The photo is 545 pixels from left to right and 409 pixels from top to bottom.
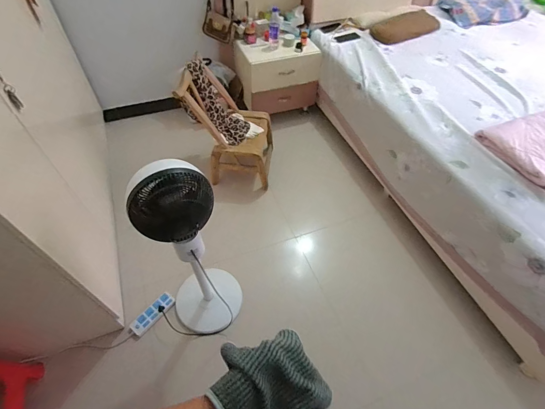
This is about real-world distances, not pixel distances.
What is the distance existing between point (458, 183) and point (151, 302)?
4.526ft

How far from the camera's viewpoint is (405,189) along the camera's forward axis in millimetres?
1560

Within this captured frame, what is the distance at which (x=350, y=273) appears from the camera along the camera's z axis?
169.5cm

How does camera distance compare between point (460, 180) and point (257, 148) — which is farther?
point (257, 148)

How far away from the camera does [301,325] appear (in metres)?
1.610

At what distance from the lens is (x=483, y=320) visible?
1425mm

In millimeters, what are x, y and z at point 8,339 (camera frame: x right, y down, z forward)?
(-882, 449, 1007)

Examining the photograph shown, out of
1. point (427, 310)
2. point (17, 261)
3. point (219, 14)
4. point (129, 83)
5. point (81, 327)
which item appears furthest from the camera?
point (129, 83)

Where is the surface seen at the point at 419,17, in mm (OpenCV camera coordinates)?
(895, -1142, 1907)

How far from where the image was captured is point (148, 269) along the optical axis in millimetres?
1382

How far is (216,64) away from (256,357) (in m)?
1.933

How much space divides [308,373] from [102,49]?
7.113 feet

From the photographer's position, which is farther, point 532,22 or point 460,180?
point 532,22

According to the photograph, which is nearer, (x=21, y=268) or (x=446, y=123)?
(x=21, y=268)

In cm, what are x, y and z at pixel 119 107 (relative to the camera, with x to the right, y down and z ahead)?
(-106.1, -66.9, 211.4)

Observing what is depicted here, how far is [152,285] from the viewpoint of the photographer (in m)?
1.372

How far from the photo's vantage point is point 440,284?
1573 millimetres

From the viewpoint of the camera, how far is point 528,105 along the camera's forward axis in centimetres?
145.0

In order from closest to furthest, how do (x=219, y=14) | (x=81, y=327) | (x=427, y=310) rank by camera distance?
(x=81, y=327)
(x=427, y=310)
(x=219, y=14)

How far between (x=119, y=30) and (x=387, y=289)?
7.240 feet

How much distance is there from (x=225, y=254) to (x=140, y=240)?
45.6 centimetres

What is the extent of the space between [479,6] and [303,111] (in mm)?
1245

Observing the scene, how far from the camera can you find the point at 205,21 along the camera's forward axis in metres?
1.810
